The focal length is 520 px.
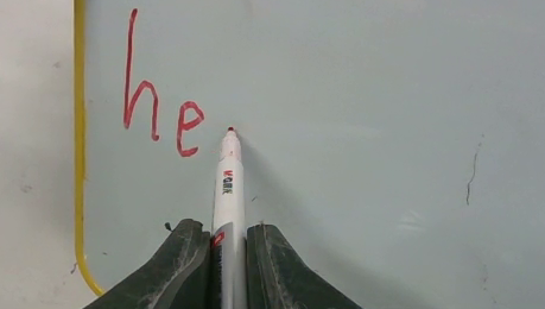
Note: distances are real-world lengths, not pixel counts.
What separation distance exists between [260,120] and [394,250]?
0.235 feet

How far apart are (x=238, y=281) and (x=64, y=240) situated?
0.873ft

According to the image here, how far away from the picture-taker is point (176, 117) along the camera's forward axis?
0.758 feet

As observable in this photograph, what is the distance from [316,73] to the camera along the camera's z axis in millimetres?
192

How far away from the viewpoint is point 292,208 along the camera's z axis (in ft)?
0.693

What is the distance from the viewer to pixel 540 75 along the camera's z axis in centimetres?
15.8

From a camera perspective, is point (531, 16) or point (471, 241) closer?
point (531, 16)

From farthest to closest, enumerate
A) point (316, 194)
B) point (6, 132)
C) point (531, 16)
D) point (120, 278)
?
point (6, 132) → point (120, 278) → point (316, 194) → point (531, 16)

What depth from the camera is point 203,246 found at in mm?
116

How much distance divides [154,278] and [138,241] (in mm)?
180

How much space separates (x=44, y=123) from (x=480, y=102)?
341mm

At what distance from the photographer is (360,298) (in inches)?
8.08

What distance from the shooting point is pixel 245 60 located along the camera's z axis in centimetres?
20.6

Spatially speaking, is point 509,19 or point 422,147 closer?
point 509,19

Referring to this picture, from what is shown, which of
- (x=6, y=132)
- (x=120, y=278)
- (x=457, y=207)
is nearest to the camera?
(x=457, y=207)

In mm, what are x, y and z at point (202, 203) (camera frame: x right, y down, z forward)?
(-33, 23, 236)

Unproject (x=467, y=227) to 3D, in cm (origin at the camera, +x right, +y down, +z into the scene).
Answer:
(6.6, 2.5, 17.8)

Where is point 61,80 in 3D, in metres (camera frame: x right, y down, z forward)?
(-0.177, -0.062, 0.422)

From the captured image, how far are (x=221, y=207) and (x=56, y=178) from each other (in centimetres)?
25.9

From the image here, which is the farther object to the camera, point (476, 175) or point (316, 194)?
point (316, 194)

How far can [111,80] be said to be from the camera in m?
0.247

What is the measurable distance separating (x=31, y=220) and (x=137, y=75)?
0.184m

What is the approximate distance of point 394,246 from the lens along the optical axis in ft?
0.633
